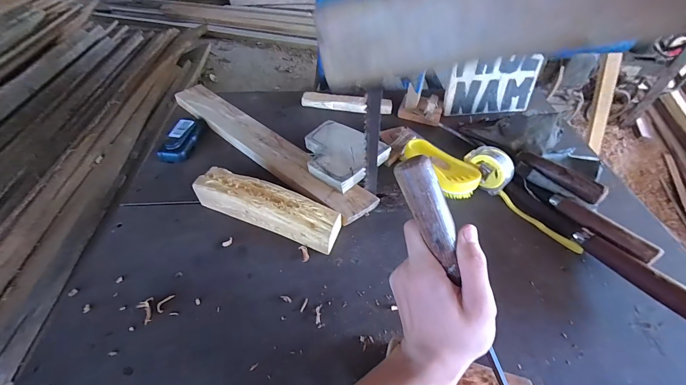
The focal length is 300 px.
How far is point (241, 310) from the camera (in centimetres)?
34.5

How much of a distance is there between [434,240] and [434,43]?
0.473ft

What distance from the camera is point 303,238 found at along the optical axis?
393 millimetres

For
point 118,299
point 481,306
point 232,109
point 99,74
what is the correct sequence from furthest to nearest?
point 99,74 > point 232,109 > point 118,299 > point 481,306

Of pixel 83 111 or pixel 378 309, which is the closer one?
pixel 378 309

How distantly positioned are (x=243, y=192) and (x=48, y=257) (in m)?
0.939

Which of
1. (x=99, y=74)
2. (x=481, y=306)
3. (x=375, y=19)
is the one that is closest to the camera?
(x=375, y=19)

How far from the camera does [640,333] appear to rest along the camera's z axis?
334 mm

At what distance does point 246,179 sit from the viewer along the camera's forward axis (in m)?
0.428

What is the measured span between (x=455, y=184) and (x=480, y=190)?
0.061 m

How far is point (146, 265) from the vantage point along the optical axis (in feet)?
1.252

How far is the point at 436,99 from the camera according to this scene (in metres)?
0.600

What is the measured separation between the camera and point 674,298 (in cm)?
32.9

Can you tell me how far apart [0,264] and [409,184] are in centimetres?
123.5

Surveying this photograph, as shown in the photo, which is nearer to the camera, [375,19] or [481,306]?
[375,19]

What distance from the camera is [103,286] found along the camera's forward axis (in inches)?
14.18

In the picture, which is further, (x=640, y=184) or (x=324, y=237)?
(x=640, y=184)

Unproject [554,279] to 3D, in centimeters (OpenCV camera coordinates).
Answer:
(26.4, 10.9, 37.6)

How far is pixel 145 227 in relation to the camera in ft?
1.373

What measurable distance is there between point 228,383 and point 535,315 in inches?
13.50

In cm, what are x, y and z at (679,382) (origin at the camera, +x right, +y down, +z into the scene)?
(34.1, 19.2, 30.4)

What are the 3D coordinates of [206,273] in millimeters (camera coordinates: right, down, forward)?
(-170, 101, 374)

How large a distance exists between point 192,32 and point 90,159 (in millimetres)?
1149
